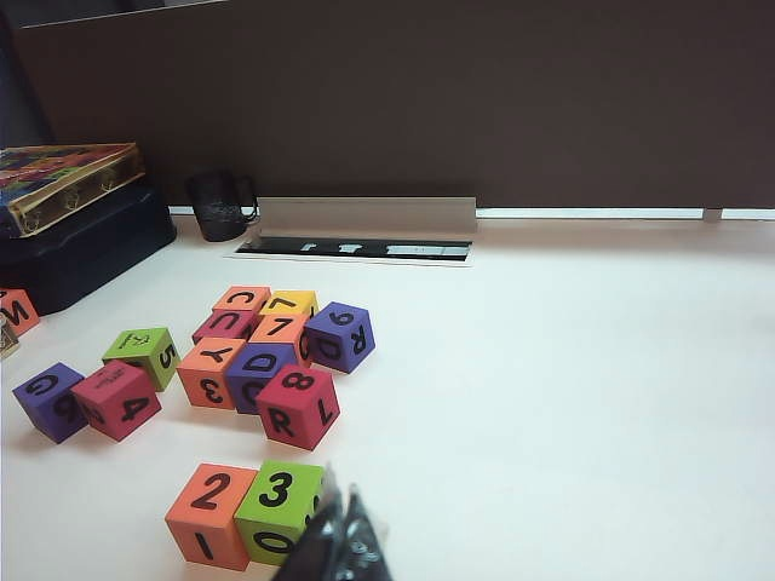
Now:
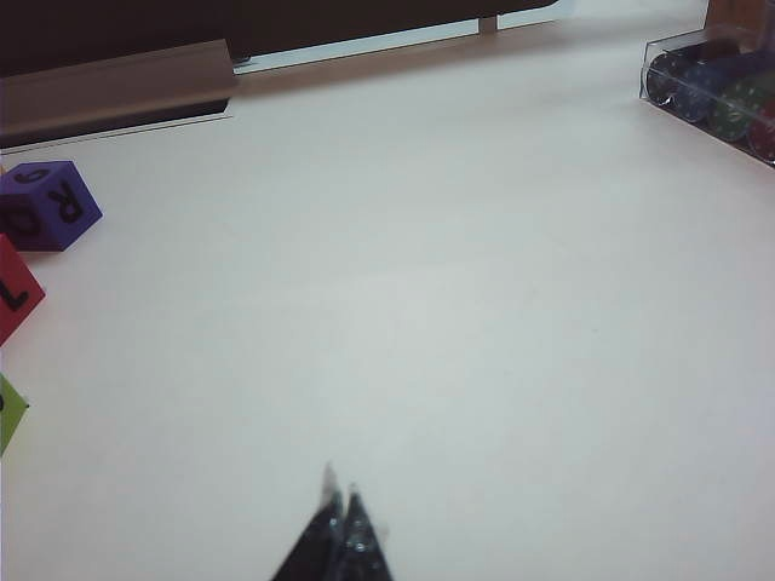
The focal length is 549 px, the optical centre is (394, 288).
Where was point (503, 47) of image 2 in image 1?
[722, 244]
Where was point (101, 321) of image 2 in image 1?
[379, 450]
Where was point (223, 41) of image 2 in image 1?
[474, 198]
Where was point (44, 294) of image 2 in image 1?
[339, 412]
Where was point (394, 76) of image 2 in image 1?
[615, 255]
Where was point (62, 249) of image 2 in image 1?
[349, 373]
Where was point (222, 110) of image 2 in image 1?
[465, 257]
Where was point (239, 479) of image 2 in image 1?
out of view
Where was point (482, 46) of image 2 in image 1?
[703, 237]
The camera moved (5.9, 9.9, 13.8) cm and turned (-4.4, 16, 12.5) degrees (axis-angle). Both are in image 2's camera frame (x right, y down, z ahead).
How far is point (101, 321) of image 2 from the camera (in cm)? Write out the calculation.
Same point in image 1: (379, 450)
Lens distortion: small
Corrected for the turn = (379, 450) rotated by (4.4, -16, -12.5) degrees = (256, 427)
Disparity in x = 256 - 101 = 155 px
Pixels from centre = 256 - 394 = -138 px
Depth = (focal length * move right - pixels from centre * move ahead) / disparity = (549 * 5.9 - (-138) * 13.8) / 155 = (3239.1 - (-1904.4)) / 155 = 5143.5 / 155 = 33.2 cm
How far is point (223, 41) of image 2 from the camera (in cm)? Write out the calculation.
Same point in image 1: (474, 198)
Lens distortion: small
Corrected for the turn = (474, 198) rotated by (4.4, -16, -12.5) degrees = (294, 155)
Disparity in y = 155 - 41 = 114 px
Pixels from centre = 155 - 288 = -133 px
Depth = (focal length * move down - pixels from centre * move ahead) / disparity = (549 * 9.9 - (-133) * 13.8) / 114 = (5435.1 - (-1835.4)) / 114 = 7270.5 / 114 = 63.8 cm
